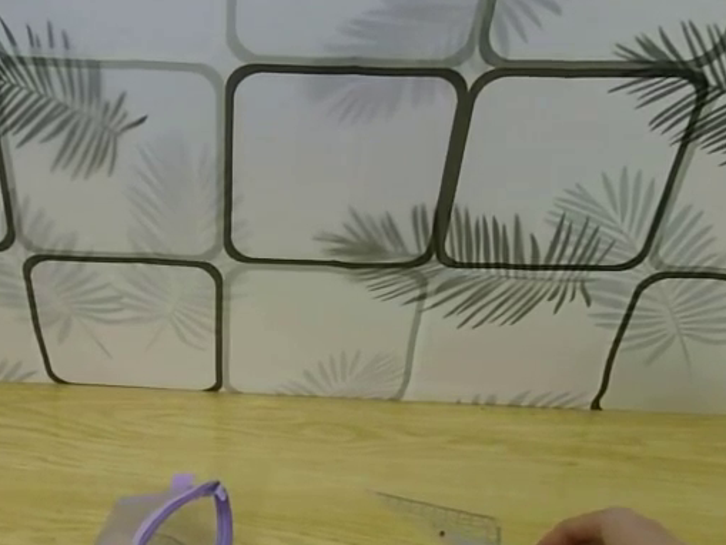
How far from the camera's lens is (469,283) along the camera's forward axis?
681mm

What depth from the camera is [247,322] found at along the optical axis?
668mm

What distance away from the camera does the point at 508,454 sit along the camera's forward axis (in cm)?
70.0

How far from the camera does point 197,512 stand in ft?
1.785

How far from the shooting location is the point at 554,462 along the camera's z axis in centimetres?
69.7

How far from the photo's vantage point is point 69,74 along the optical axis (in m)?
0.521

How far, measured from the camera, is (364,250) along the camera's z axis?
0.642 metres

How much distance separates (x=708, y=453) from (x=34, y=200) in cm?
69.8

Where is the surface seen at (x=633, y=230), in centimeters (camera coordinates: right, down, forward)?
(23.5, -4.1, 67.1)

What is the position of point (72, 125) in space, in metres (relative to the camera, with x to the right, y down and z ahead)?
(-0.241, -0.137, 0.541)

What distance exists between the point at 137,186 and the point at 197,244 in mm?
81

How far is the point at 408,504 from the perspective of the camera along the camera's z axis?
2.009ft

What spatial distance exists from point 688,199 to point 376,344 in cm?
30.7

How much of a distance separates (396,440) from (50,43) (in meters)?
0.509

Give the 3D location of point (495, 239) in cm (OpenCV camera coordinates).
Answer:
(11.6, -3.2, 65.9)

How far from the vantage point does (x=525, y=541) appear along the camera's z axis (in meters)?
0.590
